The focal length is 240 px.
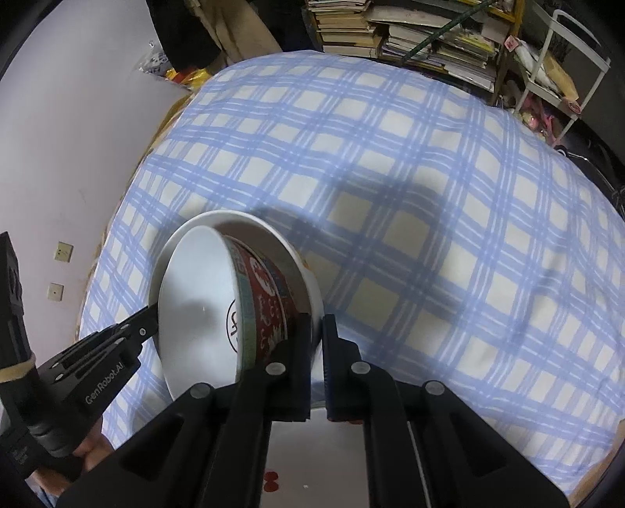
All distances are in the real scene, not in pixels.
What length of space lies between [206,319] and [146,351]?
139mm

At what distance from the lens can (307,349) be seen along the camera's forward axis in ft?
0.308

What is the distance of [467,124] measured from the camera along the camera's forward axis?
178 millimetres

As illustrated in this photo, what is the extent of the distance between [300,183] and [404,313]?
13.7cm

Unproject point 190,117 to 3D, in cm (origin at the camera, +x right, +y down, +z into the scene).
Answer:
(-18.7, -22.0, 29.2)

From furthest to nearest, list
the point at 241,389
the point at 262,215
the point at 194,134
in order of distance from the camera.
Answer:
the point at 194,134
the point at 262,215
the point at 241,389

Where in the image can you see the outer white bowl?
(289, 250)

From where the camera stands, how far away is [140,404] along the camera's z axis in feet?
0.672

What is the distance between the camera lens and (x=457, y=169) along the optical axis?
0.172 meters

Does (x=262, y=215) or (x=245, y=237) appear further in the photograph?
(x=262, y=215)

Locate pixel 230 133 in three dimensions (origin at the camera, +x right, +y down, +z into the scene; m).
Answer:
(-0.094, -0.146, 0.242)

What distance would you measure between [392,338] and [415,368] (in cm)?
3.2

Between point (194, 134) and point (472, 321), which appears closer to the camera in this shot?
point (472, 321)

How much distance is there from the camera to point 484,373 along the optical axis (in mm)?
137

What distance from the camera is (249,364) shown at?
91 millimetres

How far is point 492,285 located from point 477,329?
3.8cm

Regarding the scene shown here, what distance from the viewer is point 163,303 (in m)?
0.153

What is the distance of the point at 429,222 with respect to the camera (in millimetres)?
169
